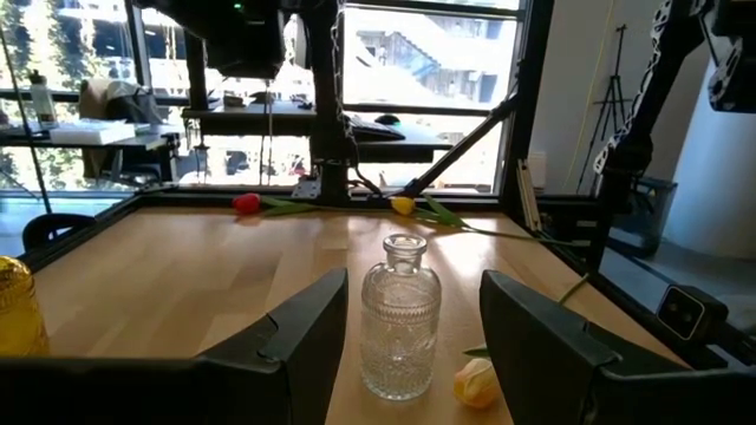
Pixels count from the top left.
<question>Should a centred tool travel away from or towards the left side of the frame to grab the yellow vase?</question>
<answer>towards</answer>
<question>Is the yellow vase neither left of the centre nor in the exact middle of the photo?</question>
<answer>no</answer>
